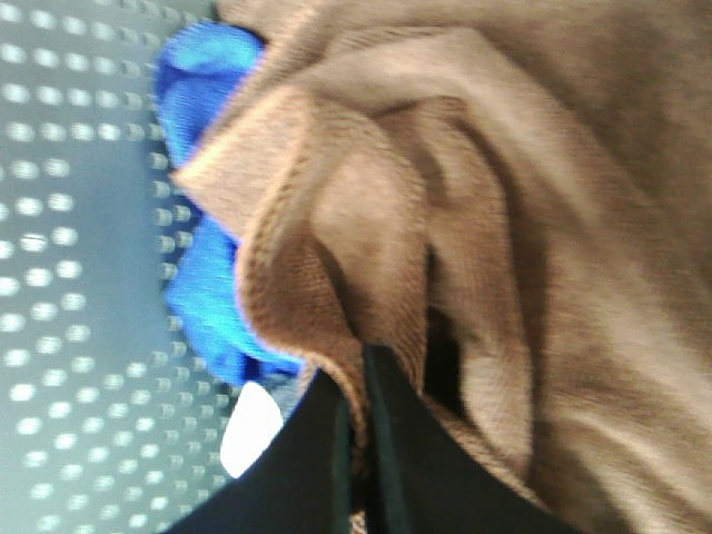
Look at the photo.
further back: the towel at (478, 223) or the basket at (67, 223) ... The basket
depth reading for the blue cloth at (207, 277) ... 0.20 meters
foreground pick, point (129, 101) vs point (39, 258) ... Point (39, 258)
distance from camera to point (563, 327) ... 0.15 meters
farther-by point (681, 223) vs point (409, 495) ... 0.07 meters
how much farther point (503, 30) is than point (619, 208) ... 0.03 meters
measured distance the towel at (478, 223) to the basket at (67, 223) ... 0.12 meters
